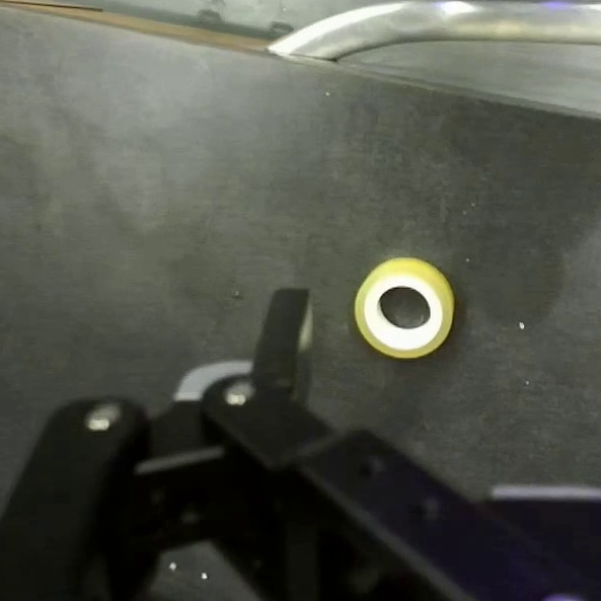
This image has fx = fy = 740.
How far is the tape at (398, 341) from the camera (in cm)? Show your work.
True size ≈ 4.7 cm
Edges: (404, 257), (404, 358)
Size in the image = 358 - 257 = 101 px
Distance from the camera = focal length * true size / size in the image = 740 * 4.7 / 101 = 34.4 cm
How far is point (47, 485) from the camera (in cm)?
9.1
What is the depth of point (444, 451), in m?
0.369
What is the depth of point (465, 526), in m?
0.080
